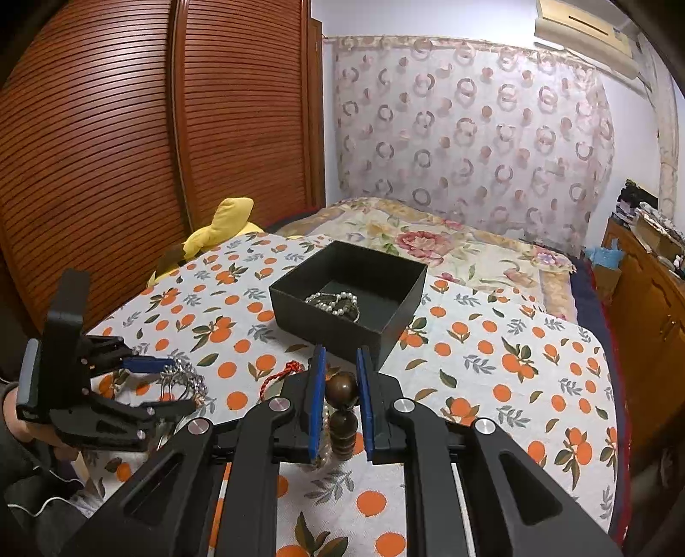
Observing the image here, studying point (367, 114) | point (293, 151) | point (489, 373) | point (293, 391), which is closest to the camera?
point (293, 391)

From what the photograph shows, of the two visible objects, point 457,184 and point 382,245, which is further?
point 457,184

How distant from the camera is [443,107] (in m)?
1.51

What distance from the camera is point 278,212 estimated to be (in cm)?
122.7

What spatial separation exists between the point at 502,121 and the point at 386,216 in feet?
4.03

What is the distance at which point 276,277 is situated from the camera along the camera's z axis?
38.3 centimetres

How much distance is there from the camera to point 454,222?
1293 millimetres

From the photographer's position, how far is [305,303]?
0.24 m

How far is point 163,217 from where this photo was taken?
74.5 centimetres

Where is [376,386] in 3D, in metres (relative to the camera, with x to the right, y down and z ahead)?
(0.013, 0.034, 0.089)

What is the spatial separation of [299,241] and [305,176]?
0.98m

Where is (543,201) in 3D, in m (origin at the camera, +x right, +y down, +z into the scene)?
(1.507, -0.654, 1.447)

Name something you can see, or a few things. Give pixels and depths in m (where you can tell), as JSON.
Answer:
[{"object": "black open box", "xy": [349, 295], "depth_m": 0.331}, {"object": "slatted wardrobe", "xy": [128, 150]}, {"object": "dark wooden bead bracelet", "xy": [342, 406]}]

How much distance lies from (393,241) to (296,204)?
0.56 m

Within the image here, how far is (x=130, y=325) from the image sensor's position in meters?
0.29

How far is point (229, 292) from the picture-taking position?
0.35 metres

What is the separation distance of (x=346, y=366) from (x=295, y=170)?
1212 mm

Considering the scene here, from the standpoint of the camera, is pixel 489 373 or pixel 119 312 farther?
pixel 119 312
